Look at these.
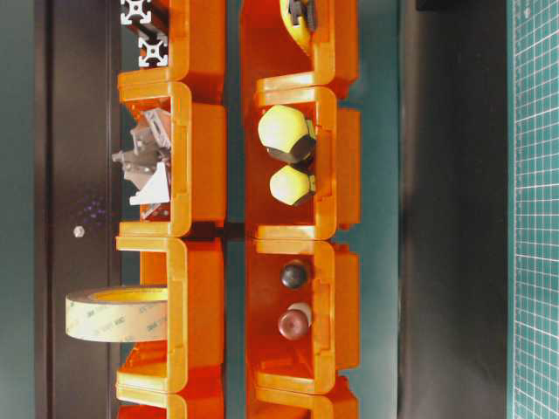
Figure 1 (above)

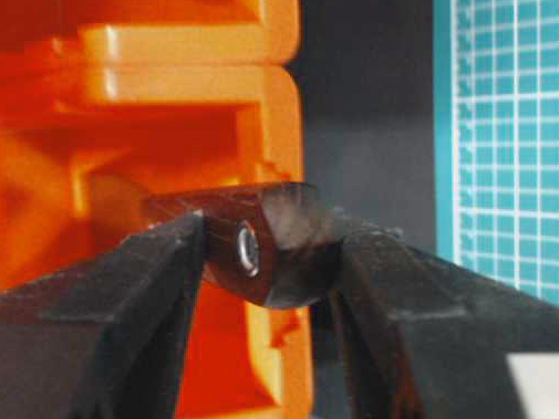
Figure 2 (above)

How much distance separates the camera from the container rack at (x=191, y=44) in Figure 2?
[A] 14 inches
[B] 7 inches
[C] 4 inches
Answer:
[B] 7 inches
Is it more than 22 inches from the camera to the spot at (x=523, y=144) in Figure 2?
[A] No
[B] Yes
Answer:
[A] No
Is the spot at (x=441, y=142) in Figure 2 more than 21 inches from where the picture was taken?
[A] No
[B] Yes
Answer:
[A] No
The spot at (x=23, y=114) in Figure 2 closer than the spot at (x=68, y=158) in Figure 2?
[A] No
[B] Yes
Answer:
[B] Yes
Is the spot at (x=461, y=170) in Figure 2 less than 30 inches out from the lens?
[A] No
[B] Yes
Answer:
[B] Yes
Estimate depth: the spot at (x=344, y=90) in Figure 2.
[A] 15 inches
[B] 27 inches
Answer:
[A] 15 inches
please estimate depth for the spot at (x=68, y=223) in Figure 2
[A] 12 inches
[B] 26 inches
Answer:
[A] 12 inches
